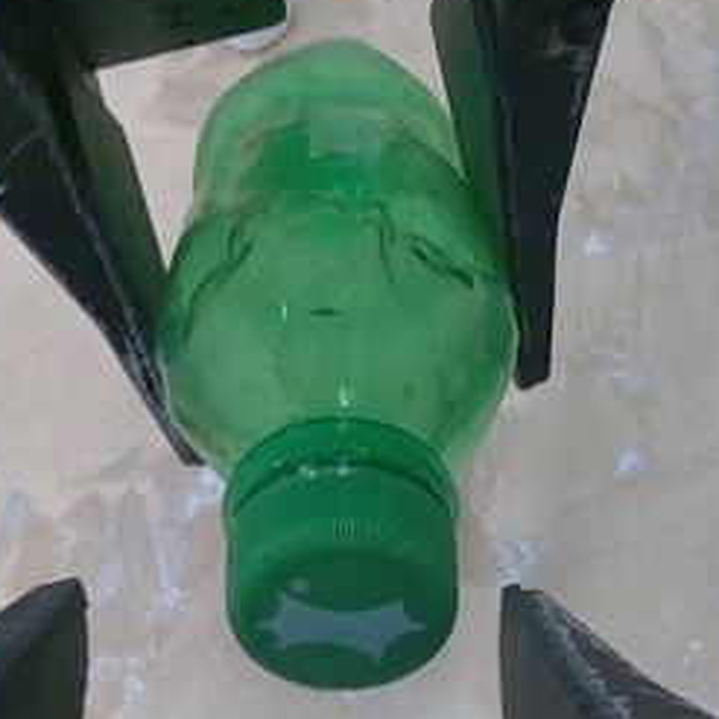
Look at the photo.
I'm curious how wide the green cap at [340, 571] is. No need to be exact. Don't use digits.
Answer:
one inch
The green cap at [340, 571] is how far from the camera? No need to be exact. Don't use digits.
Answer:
five inches
